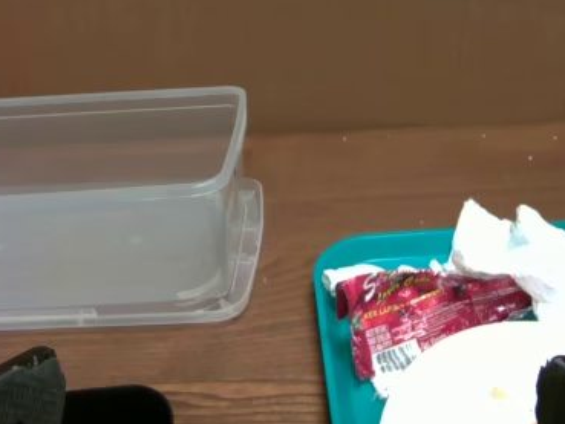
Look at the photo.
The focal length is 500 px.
Q1. Verify: the surface at (524, 316) has smaller depth from the camera than the surface at (227, 25). Return a boolean.
A1. true

Q2. Verify: the surface at (529, 97) has smaller depth from the camera than the surface at (509, 192). Return a boolean.
A2. false

Q3. Verify: the surface at (69, 72) has smaller depth from the camera than the surface at (187, 143). Return a boolean.
A3. false

